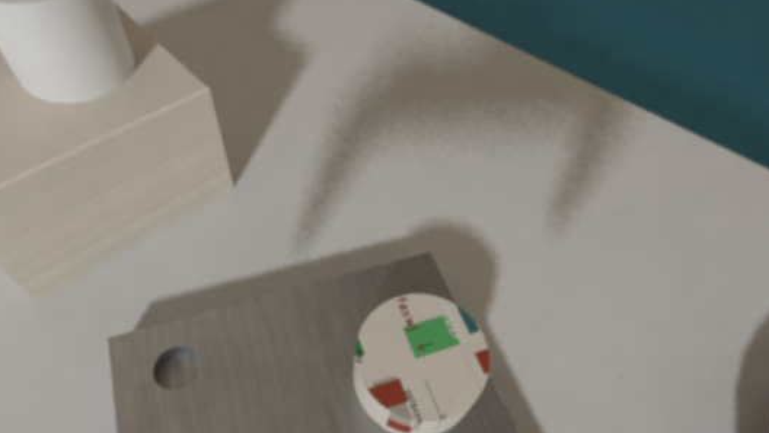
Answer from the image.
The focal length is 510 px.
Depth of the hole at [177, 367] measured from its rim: 0.007 metres
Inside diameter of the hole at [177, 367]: 0.017 metres
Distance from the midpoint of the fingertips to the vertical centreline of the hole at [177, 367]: 0.074 metres
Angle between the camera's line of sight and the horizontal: 52 degrees
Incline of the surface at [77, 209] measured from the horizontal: 90 degrees
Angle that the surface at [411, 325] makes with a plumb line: 90 degrees
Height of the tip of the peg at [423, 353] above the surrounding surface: 0.021 metres
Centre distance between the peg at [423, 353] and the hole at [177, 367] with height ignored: 0.087 metres
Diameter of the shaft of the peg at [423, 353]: 0.046 metres
